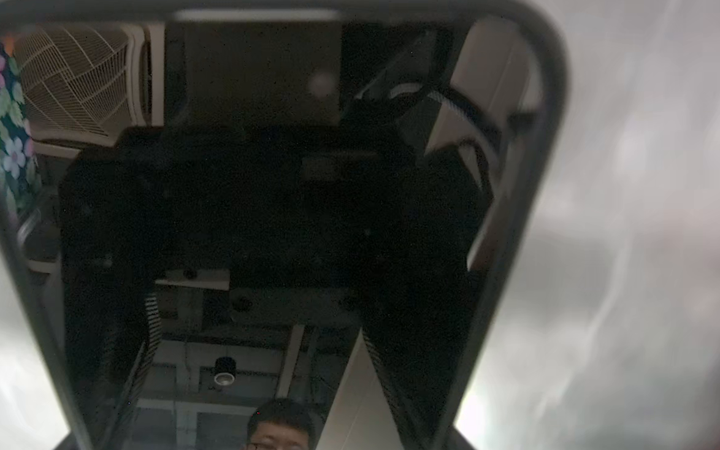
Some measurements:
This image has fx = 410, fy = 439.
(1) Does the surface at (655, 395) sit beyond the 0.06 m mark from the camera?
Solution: Yes
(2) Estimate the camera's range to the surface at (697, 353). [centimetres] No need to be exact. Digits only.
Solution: 13
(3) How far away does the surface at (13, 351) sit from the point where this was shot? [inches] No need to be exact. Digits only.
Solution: 3
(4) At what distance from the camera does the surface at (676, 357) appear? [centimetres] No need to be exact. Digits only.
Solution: 13
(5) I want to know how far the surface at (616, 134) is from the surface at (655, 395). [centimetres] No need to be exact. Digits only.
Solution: 8
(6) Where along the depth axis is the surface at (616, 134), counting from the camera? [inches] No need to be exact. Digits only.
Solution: 4
